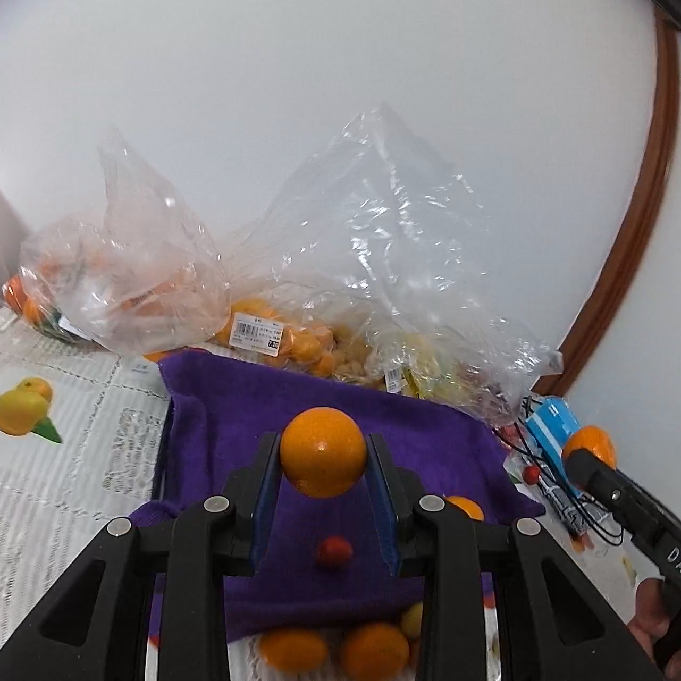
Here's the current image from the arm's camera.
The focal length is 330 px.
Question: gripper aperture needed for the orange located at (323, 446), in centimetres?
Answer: 2.9 centimetres

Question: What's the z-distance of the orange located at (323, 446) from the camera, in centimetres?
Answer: 10.0 centimetres

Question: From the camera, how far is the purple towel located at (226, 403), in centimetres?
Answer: 26.8 centimetres

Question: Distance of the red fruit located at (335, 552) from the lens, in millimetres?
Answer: 178 millimetres

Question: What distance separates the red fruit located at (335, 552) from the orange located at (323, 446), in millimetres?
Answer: 122 millimetres

